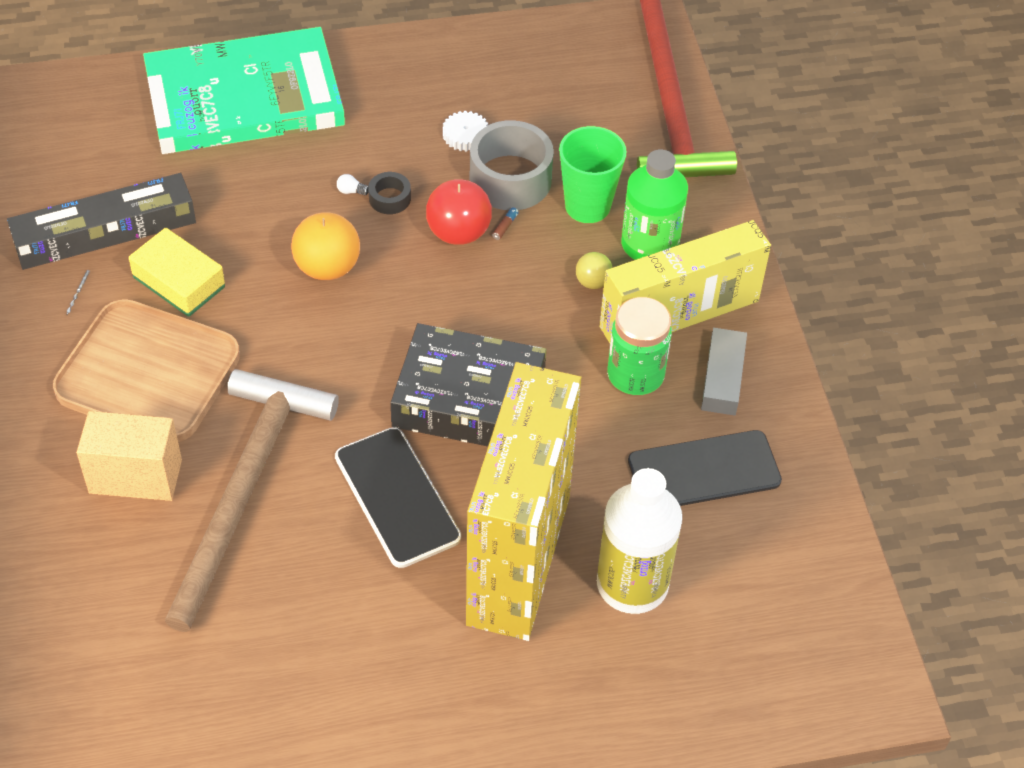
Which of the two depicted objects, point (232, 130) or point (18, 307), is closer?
point (18, 307)

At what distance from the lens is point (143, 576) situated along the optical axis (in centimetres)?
169.4

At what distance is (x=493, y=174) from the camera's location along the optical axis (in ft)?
6.404

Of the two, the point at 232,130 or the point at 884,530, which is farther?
the point at 884,530

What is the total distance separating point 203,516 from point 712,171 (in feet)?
2.299

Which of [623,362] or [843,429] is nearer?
[623,362]

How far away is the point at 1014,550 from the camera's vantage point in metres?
2.626

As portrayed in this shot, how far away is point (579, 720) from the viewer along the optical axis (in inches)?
63.65

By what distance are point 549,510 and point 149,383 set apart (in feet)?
1.602

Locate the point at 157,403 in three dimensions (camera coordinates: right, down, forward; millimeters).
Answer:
(-362, 20, 1811)

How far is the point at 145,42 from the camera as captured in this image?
10.567 ft

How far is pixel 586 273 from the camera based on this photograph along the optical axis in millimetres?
1893

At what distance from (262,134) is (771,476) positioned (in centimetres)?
71.5

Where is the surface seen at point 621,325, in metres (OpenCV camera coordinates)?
(0.109, -0.058, 1.768)

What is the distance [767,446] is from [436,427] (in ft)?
1.099

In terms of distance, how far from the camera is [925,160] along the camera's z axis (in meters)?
3.097

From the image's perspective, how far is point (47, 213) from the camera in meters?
1.914
